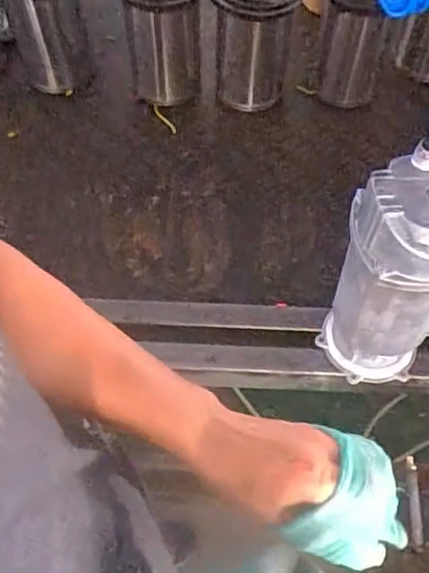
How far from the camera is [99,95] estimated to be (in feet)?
3.59

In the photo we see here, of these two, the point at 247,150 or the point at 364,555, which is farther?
the point at 247,150

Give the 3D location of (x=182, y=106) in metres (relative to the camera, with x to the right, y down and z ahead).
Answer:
(-0.056, -0.319, 1.076)

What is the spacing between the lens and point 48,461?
1.178 feet

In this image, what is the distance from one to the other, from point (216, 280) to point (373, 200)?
35.4 cm

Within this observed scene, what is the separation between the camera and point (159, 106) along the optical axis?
107.4 cm

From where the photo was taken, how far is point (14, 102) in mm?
1122

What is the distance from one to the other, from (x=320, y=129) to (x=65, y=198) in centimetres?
46.3

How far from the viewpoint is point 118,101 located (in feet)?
3.58

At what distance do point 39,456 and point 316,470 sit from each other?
18.9cm

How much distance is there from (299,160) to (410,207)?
484mm

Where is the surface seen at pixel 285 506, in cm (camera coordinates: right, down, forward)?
(5.1, 15.7, 42.2)

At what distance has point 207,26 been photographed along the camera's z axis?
101.3 cm

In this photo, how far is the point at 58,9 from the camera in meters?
0.98

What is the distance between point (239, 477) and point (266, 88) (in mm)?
808

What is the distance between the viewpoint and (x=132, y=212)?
96.7 centimetres

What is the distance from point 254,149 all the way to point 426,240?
0.54 meters

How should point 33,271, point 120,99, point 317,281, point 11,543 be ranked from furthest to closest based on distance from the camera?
point 120,99
point 317,281
point 33,271
point 11,543

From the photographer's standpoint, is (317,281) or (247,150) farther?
(247,150)

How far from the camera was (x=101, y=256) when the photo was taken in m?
0.91

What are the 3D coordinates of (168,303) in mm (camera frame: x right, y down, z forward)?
(-64, 24, 842)

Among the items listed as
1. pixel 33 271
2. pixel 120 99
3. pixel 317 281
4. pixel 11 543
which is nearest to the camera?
pixel 11 543
